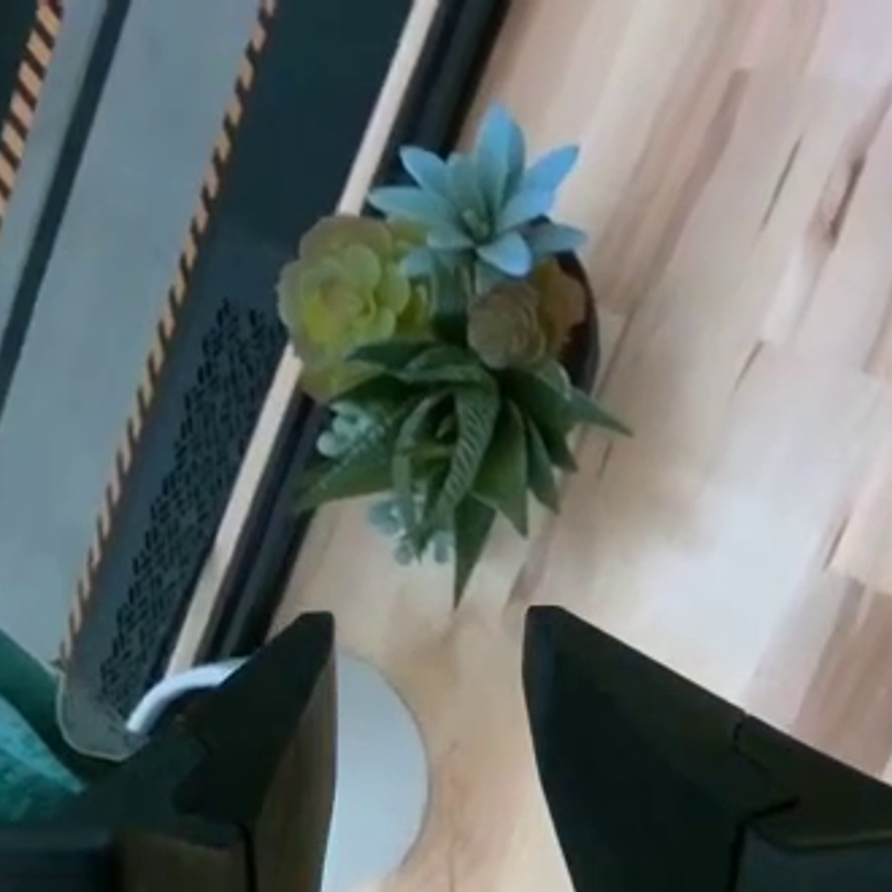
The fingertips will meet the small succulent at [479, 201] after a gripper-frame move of 2.8 cm right, 4.9 cm up and 17.0 cm forward.
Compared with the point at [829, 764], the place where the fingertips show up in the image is higher.
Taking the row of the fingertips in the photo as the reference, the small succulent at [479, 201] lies above it.
